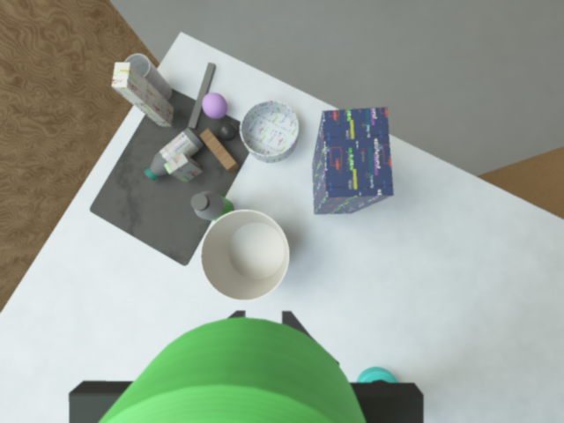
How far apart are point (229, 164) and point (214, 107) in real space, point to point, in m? about 0.130 m
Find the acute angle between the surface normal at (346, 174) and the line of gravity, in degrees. about 0°
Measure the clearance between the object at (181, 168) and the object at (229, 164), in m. about 0.046 m
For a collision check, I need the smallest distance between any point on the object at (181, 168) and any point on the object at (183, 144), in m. about 0.008 m
